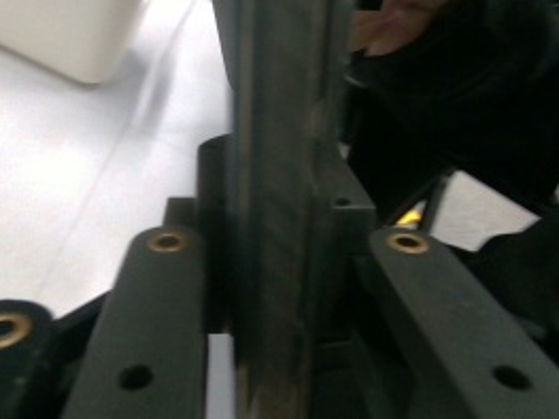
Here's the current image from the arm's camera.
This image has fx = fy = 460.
- I'd like the distance from the camera to the spot at pixel <326, 62>.
- roughly 62 mm
- is the plate @ <281, 120> closer than 100 mm to the camera
- yes
- Quick one: depth of the spot at pixel <179, 254>?
- roughly 74 mm
- Is the distance from the camera to the spot at pixel <288, 392> greater than the distance to the spot at pixel <18, 147>?
- no
- Of the spot at pixel <192, 262> and the spot at pixel <47, 286>, which is a longer way from the camera?
- the spot at pixel <47, 286>
